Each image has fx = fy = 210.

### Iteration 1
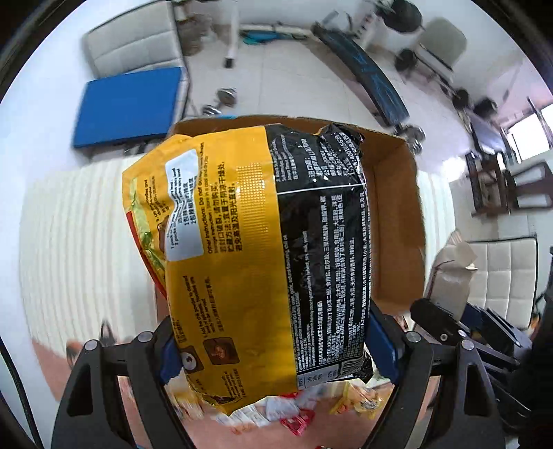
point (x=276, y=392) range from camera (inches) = 3
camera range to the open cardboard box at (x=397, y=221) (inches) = 13
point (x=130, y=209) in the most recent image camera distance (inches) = 3
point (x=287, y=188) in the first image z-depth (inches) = 3

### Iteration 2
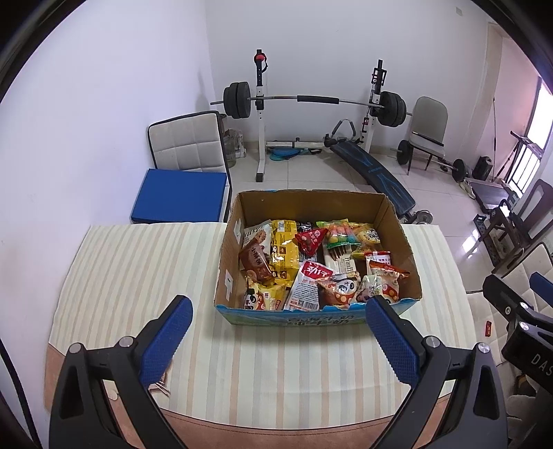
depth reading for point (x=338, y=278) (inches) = 15
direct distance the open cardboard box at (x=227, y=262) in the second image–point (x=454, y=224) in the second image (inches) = 80
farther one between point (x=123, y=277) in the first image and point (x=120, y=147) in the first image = point (x=120, y=147) in the first image
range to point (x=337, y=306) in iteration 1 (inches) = 3
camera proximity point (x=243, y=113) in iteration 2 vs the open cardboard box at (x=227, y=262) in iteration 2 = open cardboard box at (x=227, y=262) in iteration 2
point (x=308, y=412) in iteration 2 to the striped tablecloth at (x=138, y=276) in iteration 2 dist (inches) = 19
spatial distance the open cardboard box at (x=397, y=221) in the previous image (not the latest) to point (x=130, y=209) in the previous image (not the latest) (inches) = 14
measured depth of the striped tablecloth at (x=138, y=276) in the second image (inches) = 17
